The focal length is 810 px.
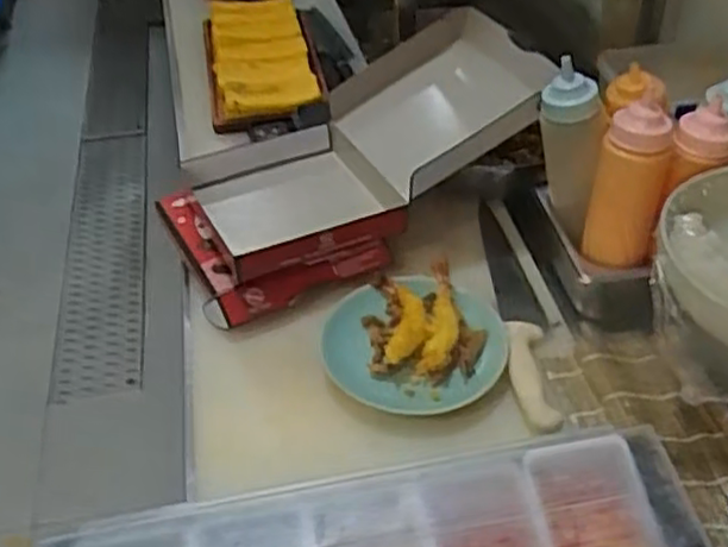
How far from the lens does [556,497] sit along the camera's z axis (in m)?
0.617

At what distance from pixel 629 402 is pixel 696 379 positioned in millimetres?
96

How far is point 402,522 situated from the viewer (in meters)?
0.605

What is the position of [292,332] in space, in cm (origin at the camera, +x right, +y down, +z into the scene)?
(-7.6, 6.2, 85.3)

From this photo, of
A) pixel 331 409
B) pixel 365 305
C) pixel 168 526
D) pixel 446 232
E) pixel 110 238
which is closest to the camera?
pixel 168 526

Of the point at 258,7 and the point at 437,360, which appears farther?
the point at 258,7

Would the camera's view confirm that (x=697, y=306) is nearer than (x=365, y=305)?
Yes

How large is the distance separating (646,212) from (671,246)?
0.148 m

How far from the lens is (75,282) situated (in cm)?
217.1

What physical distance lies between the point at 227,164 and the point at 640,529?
2.155 ft

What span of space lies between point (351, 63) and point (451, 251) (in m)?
0.509

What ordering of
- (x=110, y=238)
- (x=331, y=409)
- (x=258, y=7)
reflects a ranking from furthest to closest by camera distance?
1. (x=110, y=238)
2. (x=258, y=7)
3. (x=331, y=409)

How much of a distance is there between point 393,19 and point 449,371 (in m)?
1.259

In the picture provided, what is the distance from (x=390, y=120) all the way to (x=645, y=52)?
0.341 metres

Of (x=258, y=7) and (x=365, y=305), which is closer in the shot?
(x=365, y=305)

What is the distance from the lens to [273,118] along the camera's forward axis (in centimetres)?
117.4

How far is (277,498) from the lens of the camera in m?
0.625

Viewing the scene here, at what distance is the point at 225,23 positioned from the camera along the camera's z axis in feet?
4.467

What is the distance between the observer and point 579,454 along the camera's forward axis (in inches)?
25.44

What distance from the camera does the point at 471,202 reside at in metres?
1.015

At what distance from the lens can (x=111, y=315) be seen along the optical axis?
6.745 ft

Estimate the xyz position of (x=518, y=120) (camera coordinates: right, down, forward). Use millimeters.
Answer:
(168, -167, 884)

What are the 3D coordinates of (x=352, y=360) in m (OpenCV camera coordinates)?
(-0.011, 0.088, 0.815)
